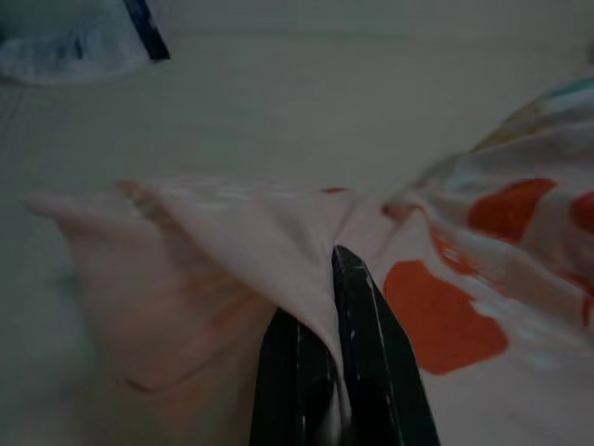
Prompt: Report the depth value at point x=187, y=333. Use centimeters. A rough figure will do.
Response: approx. 13 centimeters

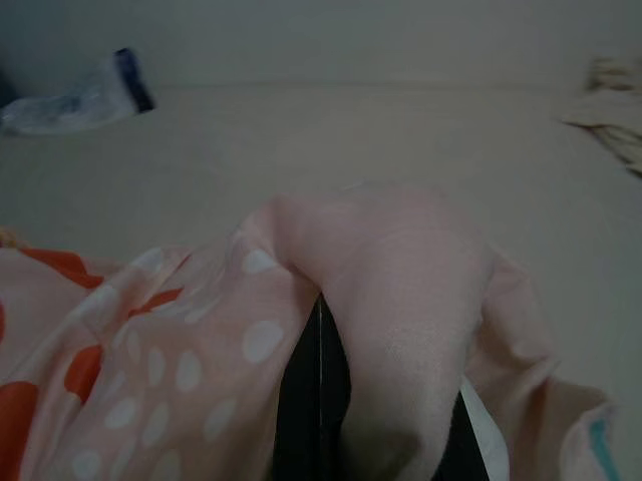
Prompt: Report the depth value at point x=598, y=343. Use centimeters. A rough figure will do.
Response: approx. 47 centimeters

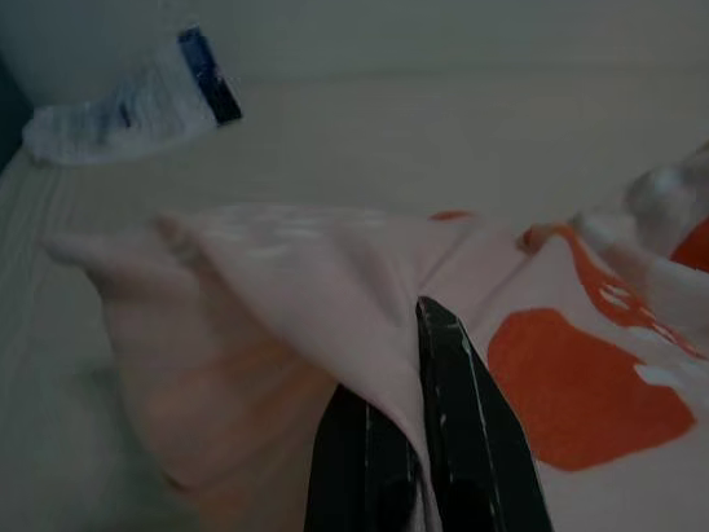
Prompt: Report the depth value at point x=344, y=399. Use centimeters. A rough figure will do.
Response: approx. 8 centimeters

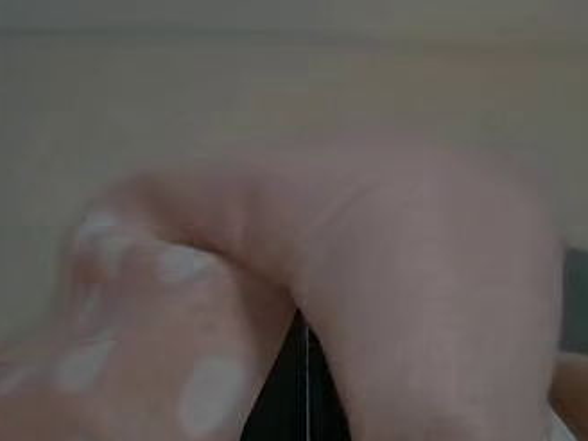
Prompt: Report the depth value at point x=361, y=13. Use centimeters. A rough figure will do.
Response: approx. 92 centimeters

